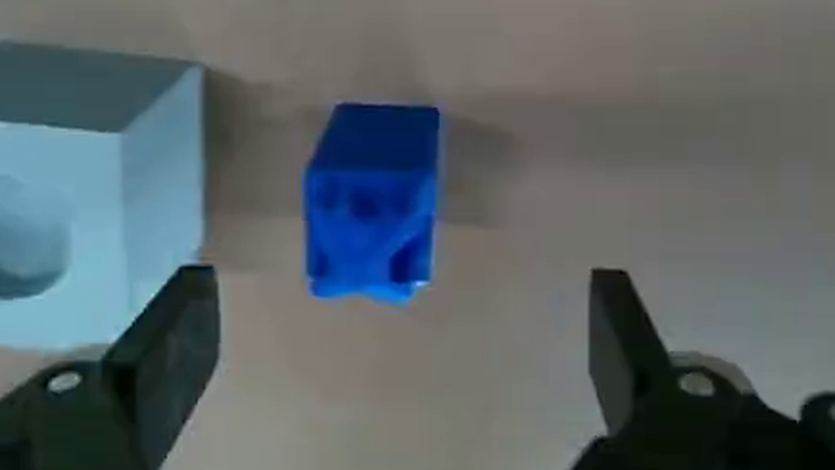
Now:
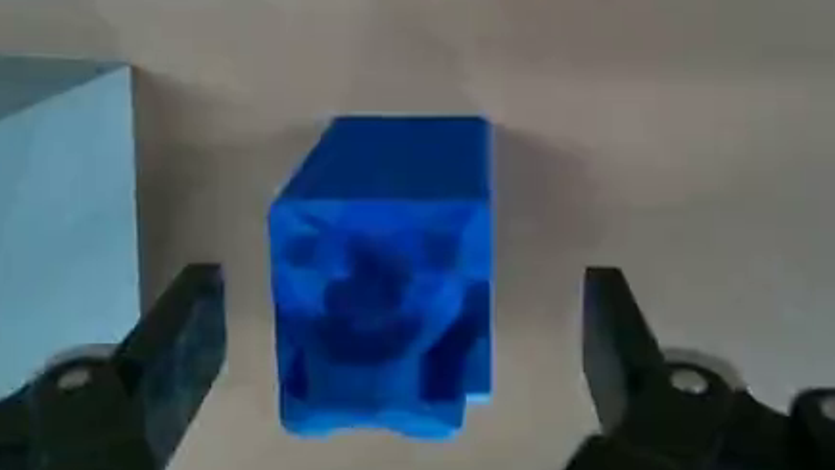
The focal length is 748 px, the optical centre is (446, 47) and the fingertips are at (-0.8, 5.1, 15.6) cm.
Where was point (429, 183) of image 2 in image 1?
[399, 158]
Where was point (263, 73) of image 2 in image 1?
[291, 71]
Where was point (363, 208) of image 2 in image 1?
[361, 173]
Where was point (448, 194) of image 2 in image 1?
[411, 165]
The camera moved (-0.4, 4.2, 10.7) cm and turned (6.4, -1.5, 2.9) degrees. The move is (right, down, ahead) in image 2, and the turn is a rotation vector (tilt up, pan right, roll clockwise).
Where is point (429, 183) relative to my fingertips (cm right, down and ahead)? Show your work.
Same point in image 1: (399, 158)
Lens distortion: small
Without the rotation = (399, 158) rotated by (-6.4, 1.5, -2.9) degrees = (426, 247)
Disparity in y = 247 - 183 = 64 px
Pixels from centre = 247 - 47 = 200 px
Depth = (focal length × move down - pixels from centre × move ahead) / disparity = (748 × 4.2 - 200 × 10.7) / 64 = (3141.6 - 2140) / 64 = 1001.6 / 64 = 15.7 cm
Right of the camera = (x - centre x) × depth / focal length = (429 - 446) × 15.7 / 748 = -0.4 cm
Down from the camera = (y - centre y) × depth / focal length = (183 - 47) × 15.7 / 748 = 2.9 cm
From the fingertips = (right, down, depth) - fingertips = (-0.4, 2.9, 15.7) - (-0.8, 5.1, 15.6) = (0.4, -2.2, 0.1) cm
Between the fingers? no
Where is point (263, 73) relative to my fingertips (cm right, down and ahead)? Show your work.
Same point in image 1: (291, 71)
Lens distortion: small
Without the rotation = (291, 71) rotated by (-6.4, 1.5, -2.9) degrees = (313, 162)
Disparity in y = 162 - 73 = 89 px
Pixels from centre = 162 - 47 = 115 px
Depth = (focal length × move down - pixels from centre × move ahead) / disparity = (748 × 4.2 - 115 × 10.7) / 89 = (3141.6 - 1230.5) / 89 = 1911.1 / 89 = 21.5 cm
Right of the camera = (x - centre x) × depth / focal length = (263 - 446) × 21.5 / 748 = -5.3 cm
Down from the camera = (y - centre y) × depth / focal length = (73 - 47) × 21.5 / 748 = 0.7 cm
From the fingertips = (right, down, depth) - fingertips = (-5.3, 0.7, 21.5) - (-0.8, 5.1, 15.6) = (-4.5, -4.4, 5.9) cm
Between the fingers? no
